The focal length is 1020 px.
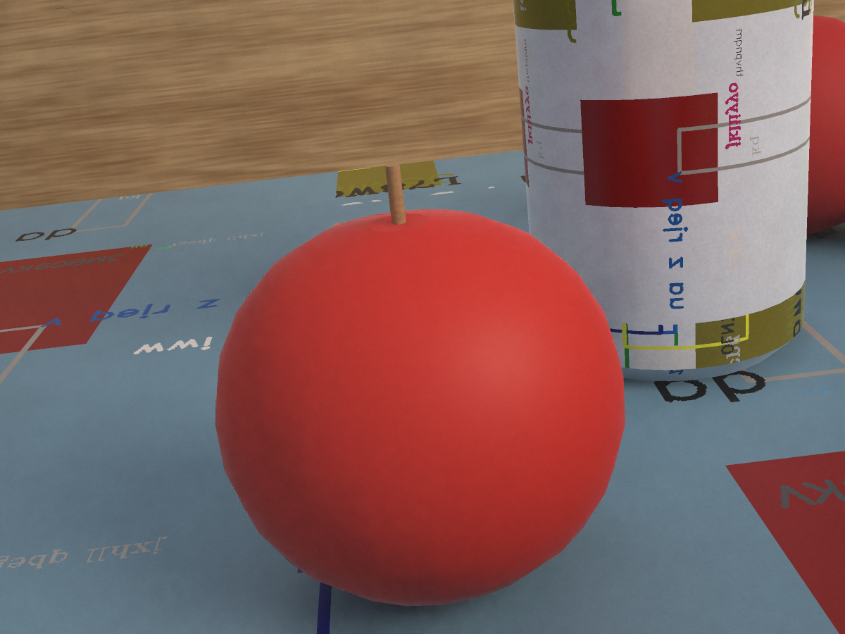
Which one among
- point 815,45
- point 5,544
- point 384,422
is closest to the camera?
point 384,422

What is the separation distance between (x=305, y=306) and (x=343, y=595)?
6.3cm

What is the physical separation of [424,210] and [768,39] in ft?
0.326

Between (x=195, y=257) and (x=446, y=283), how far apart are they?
27.4 centimetres

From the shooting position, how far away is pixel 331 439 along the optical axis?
0.155 m

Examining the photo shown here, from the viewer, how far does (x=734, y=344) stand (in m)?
0.254

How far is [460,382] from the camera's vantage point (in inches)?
6.04

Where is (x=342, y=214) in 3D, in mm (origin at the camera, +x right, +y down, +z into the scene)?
(-36, -46, 455)

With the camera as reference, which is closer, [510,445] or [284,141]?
[510,445]

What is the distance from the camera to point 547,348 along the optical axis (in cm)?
16.0

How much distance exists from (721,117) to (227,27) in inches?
17.55

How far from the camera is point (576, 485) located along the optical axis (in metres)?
0.165

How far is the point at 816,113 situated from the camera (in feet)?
1.038

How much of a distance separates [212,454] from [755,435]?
130 millimetres

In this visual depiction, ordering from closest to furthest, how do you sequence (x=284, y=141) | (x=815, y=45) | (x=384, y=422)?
(x=384, y=422)
(x=815, y=45)
(x=284, y=141)

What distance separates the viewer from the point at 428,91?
637mm

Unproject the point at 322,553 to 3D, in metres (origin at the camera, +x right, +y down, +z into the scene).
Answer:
(-0.016, 0.038, 0.164)

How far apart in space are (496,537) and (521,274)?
0.138 ft

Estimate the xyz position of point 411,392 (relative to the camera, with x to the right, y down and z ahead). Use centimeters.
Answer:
(-0.2, 1.1, 15.3)

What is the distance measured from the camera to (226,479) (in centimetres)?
24.0

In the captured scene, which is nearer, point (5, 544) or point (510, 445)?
point (510, 445)

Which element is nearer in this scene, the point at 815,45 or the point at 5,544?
the point at 5,544

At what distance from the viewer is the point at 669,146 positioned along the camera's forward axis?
0.236 meters
